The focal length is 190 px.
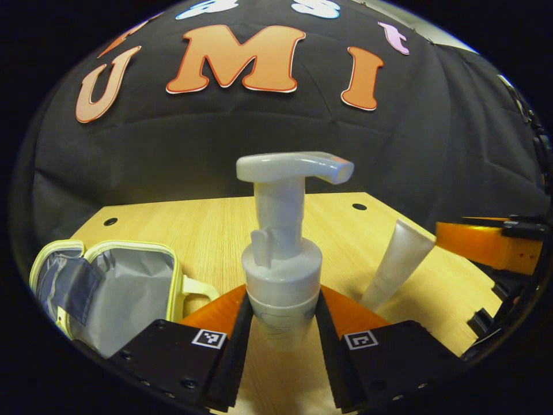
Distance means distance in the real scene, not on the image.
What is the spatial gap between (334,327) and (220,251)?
32.4cm

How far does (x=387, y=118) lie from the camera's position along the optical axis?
0.54 m

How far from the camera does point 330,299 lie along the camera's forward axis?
11.3cm

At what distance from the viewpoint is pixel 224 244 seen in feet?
1.28

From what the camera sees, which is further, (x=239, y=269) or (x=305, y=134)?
(x=305, y=134)

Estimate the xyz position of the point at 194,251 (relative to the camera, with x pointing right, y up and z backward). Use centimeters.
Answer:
(-17.7, -10.7, -36.1)

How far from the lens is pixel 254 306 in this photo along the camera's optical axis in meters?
0.11

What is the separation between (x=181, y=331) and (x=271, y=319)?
0.06 meters

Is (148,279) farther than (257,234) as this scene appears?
Yes

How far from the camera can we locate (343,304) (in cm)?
10.4

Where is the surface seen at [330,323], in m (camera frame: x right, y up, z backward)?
(0.030, -0.076, -0.083)

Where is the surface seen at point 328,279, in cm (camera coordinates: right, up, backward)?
(8.7, -13.9, -28.1)

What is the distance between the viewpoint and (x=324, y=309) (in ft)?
0.34

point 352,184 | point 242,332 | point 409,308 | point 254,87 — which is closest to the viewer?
point 242,332

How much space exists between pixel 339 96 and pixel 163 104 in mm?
554

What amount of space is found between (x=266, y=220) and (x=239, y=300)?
7.6 cm

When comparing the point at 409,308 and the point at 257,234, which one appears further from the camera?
the point at 409,308

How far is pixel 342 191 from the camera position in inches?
28.01

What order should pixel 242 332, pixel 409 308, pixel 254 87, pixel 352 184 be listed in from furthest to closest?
pixel 352 184
pixel 254 87
pixel 409 308
pixel 242 332

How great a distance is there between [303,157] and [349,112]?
2.002 feet

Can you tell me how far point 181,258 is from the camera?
0.34m

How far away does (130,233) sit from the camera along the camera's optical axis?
0.40m

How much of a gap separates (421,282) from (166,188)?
80.3 cm
